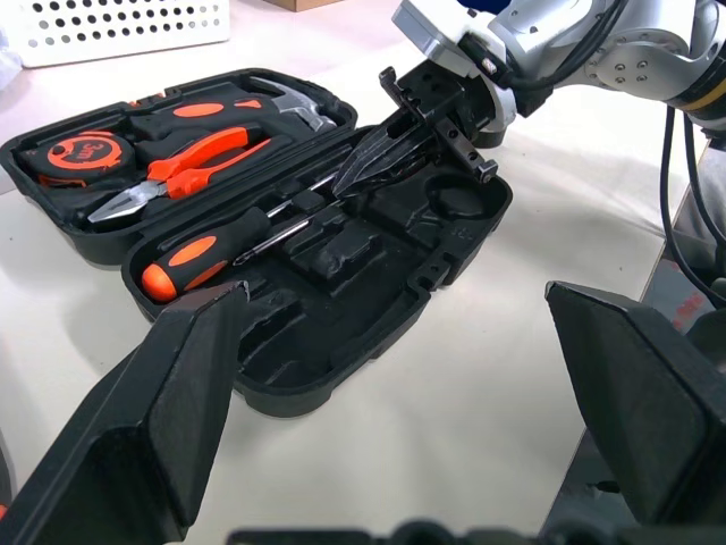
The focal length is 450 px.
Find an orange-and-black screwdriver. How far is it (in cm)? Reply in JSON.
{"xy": [185, 267], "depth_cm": 23.6}
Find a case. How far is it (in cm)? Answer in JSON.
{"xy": [336, 292], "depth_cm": 25.3}
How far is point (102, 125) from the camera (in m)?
0.322
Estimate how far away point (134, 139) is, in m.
0.322
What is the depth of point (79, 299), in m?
0.237
